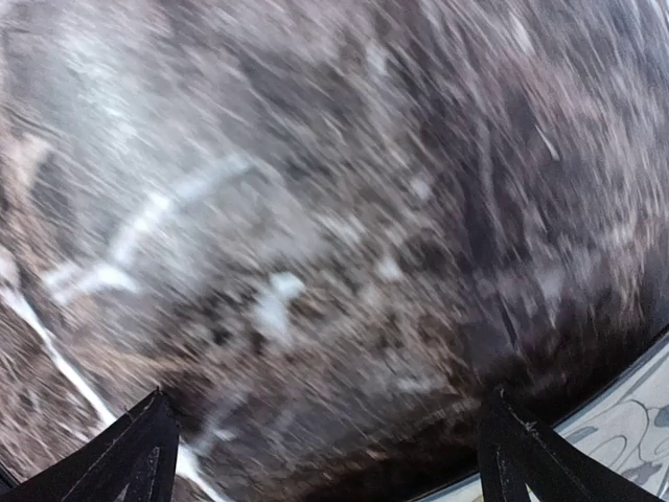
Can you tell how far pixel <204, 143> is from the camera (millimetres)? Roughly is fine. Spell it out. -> seventy-three millimetres
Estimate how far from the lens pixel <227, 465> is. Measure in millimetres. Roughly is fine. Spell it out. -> one hundred three millimetres
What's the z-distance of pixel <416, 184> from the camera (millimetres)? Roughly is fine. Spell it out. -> seventy-nine millimetres
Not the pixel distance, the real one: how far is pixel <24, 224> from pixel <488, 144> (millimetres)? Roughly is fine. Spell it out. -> one hundred twenty-four millimetres
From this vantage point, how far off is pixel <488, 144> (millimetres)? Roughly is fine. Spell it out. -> seventy-seven millimetres
